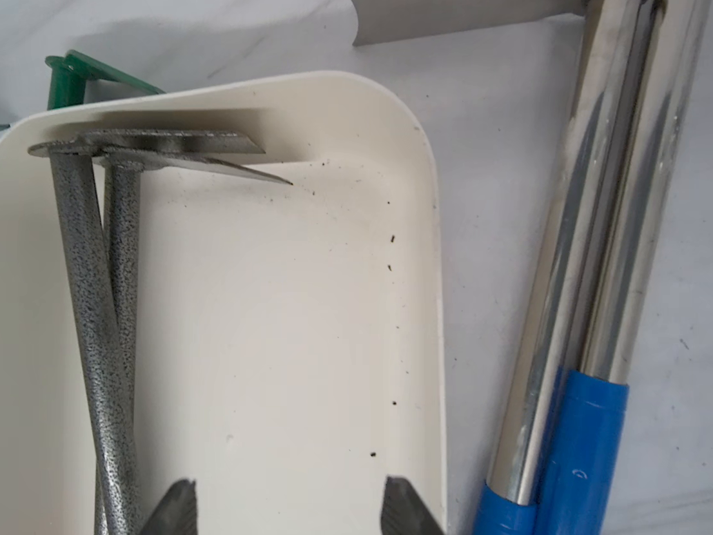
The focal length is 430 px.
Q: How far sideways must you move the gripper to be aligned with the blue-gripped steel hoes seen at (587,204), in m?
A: right by 0.140 m
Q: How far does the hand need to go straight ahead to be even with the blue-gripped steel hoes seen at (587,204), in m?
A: 0.135 m
